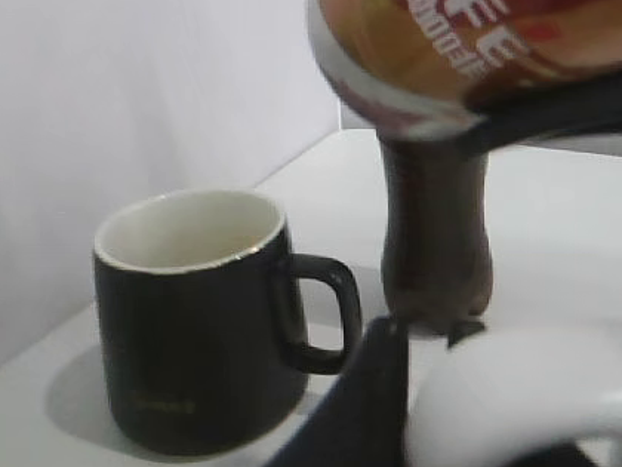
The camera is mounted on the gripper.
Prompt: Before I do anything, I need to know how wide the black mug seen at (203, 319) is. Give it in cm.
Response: Approximately 10.8cm.

